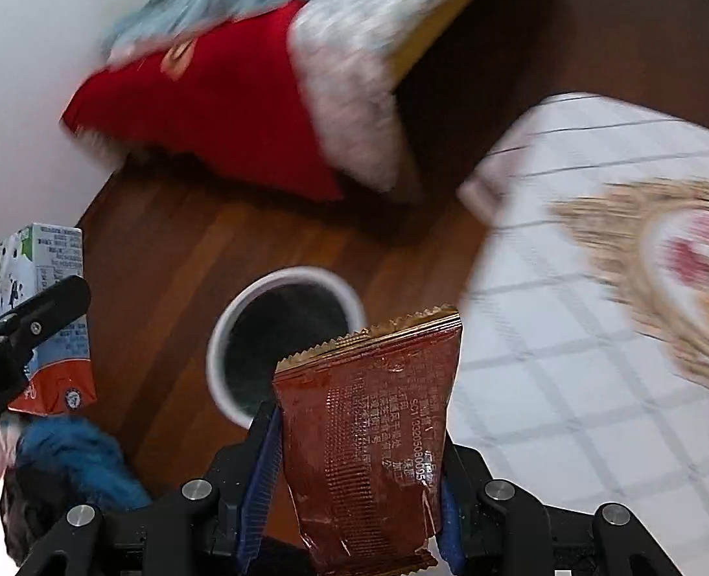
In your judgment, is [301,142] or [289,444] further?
[301,142]

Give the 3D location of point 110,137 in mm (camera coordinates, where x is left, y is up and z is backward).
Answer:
(1069, 682, -1448)

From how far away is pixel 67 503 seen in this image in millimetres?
548

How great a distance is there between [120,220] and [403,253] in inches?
46.94

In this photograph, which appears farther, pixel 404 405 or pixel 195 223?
pixel 195 223

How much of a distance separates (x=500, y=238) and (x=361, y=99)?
1.298 ft

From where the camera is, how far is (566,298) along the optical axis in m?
0.277

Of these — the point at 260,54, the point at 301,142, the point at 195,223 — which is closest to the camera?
the point at 260,54

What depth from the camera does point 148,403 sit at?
92.1 centimetres

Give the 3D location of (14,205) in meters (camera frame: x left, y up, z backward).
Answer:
(1.420, 0.376, -1.208)

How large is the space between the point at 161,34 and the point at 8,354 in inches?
41.11

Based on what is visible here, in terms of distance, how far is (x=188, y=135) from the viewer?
0.986 m

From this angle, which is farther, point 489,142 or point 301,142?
point 489,142

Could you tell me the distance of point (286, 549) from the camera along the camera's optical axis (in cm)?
35.8

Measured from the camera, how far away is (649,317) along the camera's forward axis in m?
0.244

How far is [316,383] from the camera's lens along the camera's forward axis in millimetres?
113

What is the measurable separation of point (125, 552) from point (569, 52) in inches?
59.30

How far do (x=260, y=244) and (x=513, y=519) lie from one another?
1.027 metres

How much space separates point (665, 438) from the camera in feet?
0.656

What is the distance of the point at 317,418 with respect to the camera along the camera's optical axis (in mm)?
108

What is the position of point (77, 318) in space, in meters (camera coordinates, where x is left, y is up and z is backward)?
(0.138, -0.013, -0.166)

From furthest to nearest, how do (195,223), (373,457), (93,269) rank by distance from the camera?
(93,269) > (195,223) > (373,457)

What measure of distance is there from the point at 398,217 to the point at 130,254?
952 mm
